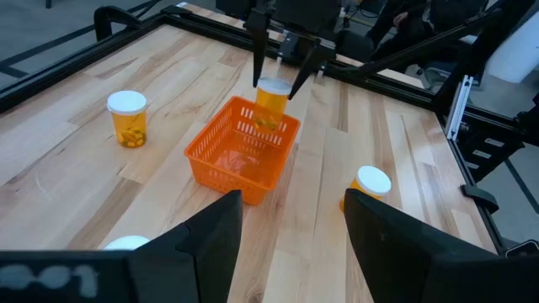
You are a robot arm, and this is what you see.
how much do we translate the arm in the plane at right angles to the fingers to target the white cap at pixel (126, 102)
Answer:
7.6 in to the left, then 0.0 in up
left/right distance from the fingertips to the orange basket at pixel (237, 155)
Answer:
2.5 in to the left
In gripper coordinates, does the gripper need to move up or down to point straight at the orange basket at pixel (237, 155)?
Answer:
down
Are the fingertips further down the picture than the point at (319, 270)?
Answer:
no
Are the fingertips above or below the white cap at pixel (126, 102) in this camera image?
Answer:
below
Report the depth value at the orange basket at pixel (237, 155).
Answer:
16.2 in
